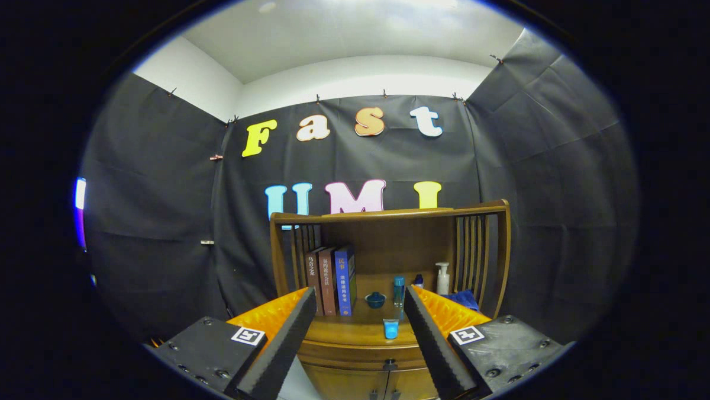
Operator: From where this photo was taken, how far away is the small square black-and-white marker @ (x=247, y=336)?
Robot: The depth is 54mm.
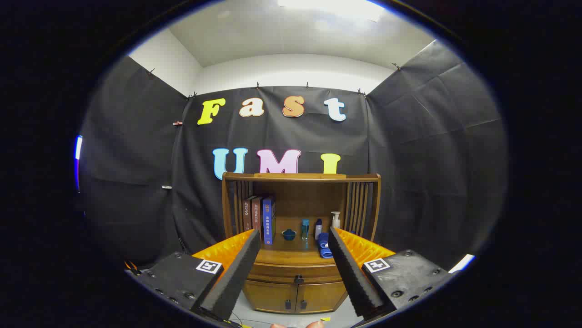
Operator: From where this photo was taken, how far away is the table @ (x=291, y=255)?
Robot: The depth is 533mm.
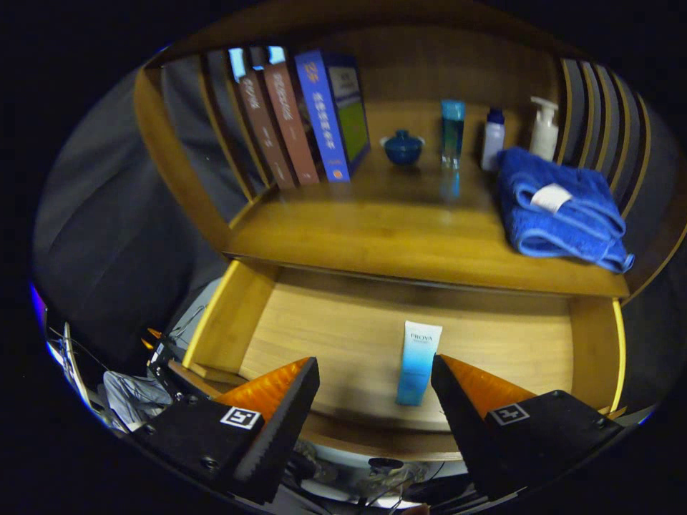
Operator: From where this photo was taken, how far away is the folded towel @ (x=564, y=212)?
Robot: The depth is 149mm.
